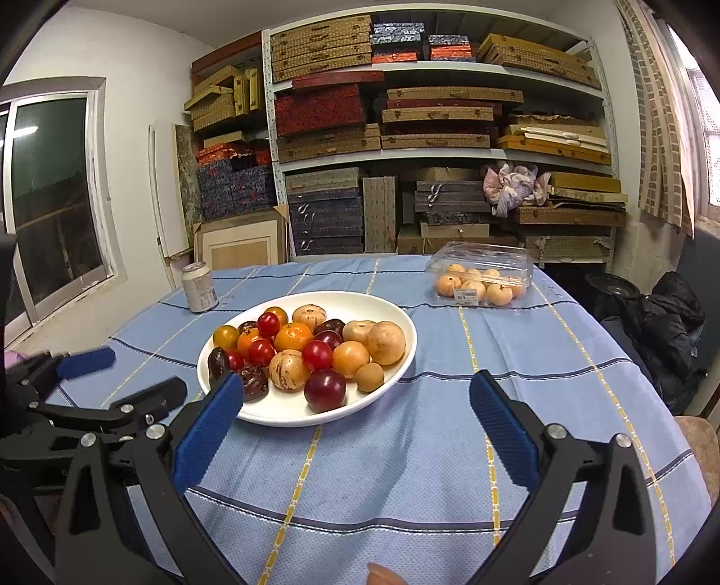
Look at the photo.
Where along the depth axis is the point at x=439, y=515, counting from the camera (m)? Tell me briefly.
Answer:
The point at x=439, y=515 sits about 0.141 m away.
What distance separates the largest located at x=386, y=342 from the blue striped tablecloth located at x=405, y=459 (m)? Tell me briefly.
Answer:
That's roughly 0.118 m.
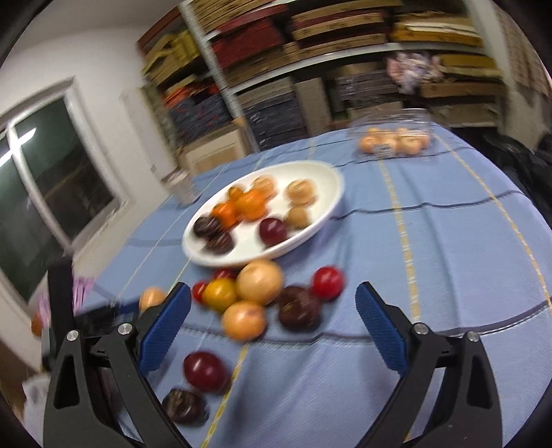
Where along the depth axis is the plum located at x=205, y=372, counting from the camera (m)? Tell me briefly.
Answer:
The plum located at x=205, y=372 sits about 0.131 m away.
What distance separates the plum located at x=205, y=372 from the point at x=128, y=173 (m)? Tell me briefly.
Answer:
That's roughly 1.556 m.
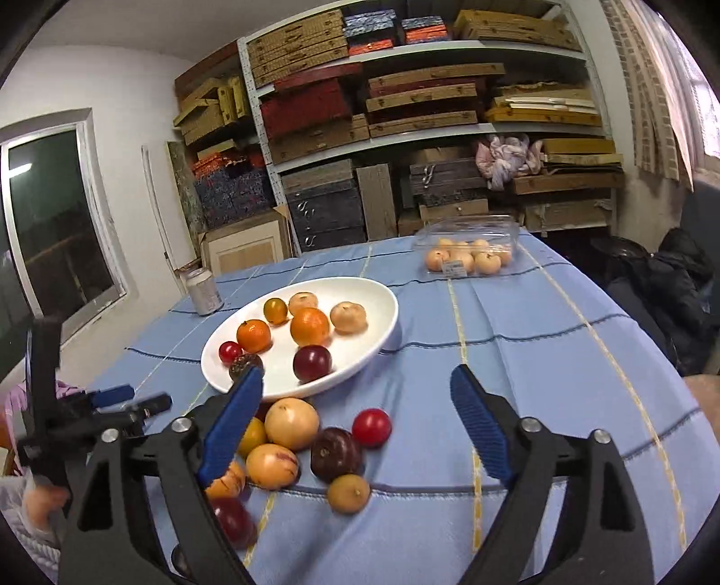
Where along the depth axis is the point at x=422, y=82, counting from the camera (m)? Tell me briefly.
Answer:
The point at x=422, y=82 sits about 1.031 m away.
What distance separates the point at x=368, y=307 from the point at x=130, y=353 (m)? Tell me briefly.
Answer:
That's roughly 0.495 m.
